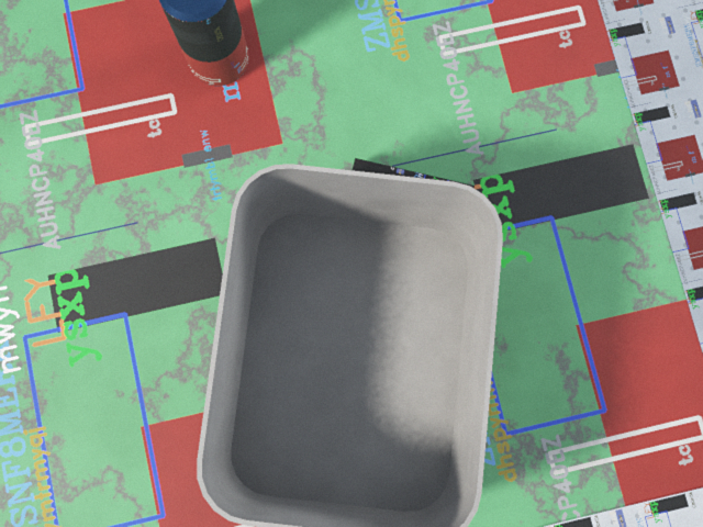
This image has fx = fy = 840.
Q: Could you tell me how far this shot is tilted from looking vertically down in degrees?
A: 9°
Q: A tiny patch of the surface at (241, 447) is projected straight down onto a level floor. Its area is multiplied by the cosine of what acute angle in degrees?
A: 0°
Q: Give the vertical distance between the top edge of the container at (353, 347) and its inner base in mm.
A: 141 millimeters
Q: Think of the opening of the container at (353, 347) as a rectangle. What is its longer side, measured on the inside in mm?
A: 234 millimeters
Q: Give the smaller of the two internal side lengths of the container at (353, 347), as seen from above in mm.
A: 178 millimeters
